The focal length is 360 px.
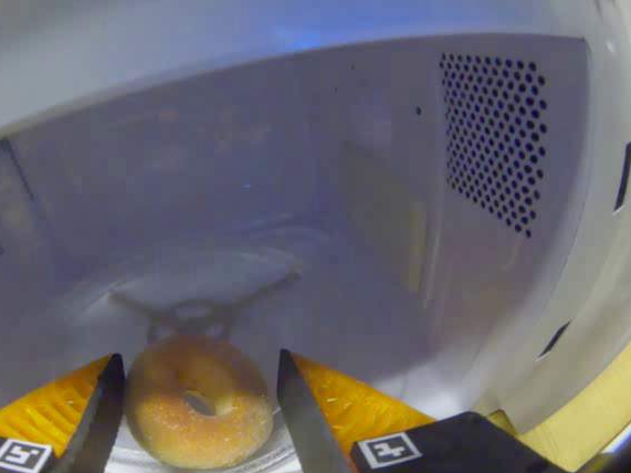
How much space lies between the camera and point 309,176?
1.083ft

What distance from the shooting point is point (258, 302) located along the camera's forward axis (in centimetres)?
24.7

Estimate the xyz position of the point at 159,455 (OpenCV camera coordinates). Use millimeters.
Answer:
(-52, 102, 107)

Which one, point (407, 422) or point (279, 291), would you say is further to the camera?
point (279, 291)

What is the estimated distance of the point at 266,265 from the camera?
27.8cm

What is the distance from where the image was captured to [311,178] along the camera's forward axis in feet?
1.09

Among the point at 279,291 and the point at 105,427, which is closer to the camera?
the point at 105,427

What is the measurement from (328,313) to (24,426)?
194 millimetres

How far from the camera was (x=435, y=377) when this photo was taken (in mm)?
187

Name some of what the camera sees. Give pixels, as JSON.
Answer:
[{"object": "brown ring-shaped doughnut", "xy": [198, 402]}, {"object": "glass turntable", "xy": [263, 465]}]

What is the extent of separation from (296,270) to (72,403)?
0.659 feet

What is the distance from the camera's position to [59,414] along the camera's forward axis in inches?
2.98

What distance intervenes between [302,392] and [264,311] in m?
0.12

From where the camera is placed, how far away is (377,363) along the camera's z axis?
7.92 inches

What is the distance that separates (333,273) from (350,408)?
0.17 metres

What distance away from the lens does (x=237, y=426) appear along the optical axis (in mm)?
122

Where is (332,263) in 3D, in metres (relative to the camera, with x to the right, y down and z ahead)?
(0.014, 0.024, 0.277)

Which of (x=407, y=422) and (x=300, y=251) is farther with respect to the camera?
(x=300, y=251)
